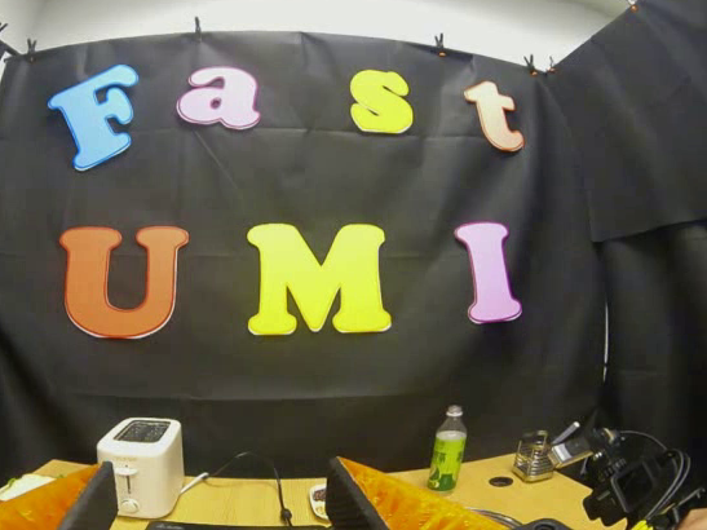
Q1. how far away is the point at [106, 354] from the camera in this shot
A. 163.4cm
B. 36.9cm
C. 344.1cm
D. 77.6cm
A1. D

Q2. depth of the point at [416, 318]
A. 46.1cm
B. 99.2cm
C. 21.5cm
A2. B

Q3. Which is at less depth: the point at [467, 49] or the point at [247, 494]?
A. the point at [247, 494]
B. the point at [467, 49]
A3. A

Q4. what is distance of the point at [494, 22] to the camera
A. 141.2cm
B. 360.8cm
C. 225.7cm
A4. A

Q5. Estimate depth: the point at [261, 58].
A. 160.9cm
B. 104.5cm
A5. B

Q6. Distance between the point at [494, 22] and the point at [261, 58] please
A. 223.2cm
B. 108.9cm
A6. B

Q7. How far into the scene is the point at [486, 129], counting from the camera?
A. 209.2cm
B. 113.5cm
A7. B

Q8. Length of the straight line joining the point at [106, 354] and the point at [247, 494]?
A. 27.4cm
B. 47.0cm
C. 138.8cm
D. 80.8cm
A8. B

